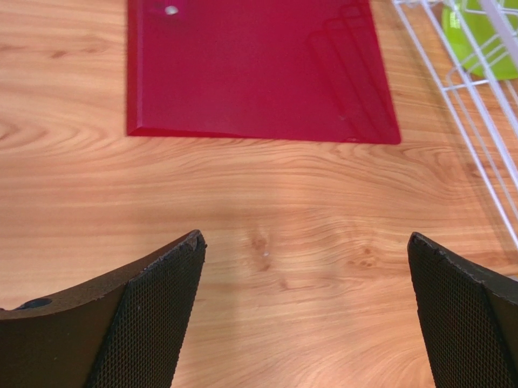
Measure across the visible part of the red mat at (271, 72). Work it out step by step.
Real size: about 24.4 cm
Edge pixels: (126, 72), (384, 72)
Size in pixels = 384 - 126 = 258 px
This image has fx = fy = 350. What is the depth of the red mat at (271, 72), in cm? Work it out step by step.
Depth = focal length * real size / size in pixels = 350 * 24.4 / 258 = 33.1 cm
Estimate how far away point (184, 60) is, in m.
0.290
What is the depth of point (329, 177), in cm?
30.7
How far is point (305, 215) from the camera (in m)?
0.288
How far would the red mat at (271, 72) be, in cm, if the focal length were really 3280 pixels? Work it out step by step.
Depth = focal length * real size / size in pixels = 3280 * 24.4 / 258 = 310.2 cm
